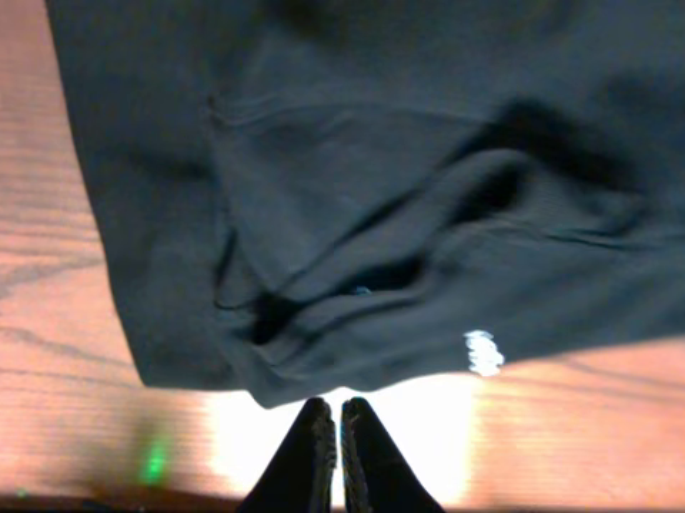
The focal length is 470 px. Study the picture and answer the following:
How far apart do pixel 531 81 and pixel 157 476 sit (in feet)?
1.028

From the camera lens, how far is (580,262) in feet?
0.722

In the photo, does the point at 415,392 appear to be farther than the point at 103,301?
Yes

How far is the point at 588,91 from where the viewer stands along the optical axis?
0.606 ft

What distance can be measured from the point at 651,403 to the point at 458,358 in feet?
0.409

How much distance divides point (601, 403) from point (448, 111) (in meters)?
0.200

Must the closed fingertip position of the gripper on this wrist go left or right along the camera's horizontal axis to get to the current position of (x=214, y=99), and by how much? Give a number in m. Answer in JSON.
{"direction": "left", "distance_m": 0.048}

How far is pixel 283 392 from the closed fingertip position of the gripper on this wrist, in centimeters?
17.4

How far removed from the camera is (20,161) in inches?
7.65

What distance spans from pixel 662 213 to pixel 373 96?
0.465 ft

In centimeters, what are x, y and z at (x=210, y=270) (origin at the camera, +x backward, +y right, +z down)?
(-22.1, -6.3, 0.7)

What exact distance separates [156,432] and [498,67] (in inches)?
10.64

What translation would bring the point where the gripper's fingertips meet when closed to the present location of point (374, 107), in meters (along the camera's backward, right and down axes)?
(-0.090, 0.015, -0.094)

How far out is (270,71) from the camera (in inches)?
6.96

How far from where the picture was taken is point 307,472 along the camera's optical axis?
0.209 ft

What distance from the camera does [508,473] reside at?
0.991ft

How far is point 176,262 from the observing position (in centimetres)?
22.0

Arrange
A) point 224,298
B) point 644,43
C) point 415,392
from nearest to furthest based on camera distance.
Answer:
1. point 644,43
2. point 224,298
3. point 415,392

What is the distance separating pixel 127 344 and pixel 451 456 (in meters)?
0.206

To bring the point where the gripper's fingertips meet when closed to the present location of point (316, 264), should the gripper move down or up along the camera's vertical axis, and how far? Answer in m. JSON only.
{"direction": "up", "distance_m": 0.030}

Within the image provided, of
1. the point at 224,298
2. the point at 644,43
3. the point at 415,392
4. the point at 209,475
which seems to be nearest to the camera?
the point at 644,43

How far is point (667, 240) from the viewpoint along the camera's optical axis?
21.6cm

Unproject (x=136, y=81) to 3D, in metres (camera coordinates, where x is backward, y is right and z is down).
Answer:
(-0.179, -0.081, -0.068)

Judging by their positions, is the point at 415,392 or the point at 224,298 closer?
the point at 224,298

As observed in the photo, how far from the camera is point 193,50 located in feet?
0.569

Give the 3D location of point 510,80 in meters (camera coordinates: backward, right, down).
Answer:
(-0.182, 0.066, -0.069)

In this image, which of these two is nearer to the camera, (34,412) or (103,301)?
(103,301)
